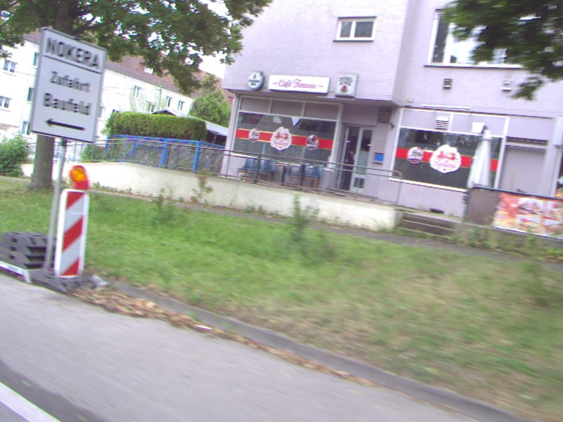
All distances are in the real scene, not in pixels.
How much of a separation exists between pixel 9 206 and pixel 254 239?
5.80 metres

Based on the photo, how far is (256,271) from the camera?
6.37 metres

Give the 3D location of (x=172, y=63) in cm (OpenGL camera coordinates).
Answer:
(-319, 422, -1466)

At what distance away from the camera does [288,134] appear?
58.5ft

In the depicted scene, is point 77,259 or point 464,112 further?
point 464,112

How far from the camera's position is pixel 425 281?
6053mm

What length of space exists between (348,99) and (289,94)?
2.45m

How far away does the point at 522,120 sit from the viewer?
13.0m

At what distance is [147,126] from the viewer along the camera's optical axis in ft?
73.4

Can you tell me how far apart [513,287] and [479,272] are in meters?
1.08

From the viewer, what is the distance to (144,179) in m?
17.2

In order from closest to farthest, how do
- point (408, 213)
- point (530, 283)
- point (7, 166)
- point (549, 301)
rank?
1. point (549, 301)
2. point (530, 283)
3. point (408, 213)
4. point (7, 166)

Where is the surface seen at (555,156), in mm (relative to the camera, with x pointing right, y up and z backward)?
(7647, 1463, -12348)

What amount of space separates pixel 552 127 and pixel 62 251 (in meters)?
12.3

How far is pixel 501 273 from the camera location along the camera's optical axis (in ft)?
20.9

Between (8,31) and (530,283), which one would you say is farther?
(8,31)

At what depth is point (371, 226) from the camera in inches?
463

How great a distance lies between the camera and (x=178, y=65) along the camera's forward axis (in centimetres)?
1467

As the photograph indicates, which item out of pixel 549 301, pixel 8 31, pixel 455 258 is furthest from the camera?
pixel 8 31

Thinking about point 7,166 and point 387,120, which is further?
point 7,166

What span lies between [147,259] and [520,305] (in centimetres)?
491

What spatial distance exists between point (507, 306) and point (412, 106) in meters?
10.7

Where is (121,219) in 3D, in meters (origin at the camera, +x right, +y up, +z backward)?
(-2.98, -0.14, -9.52)
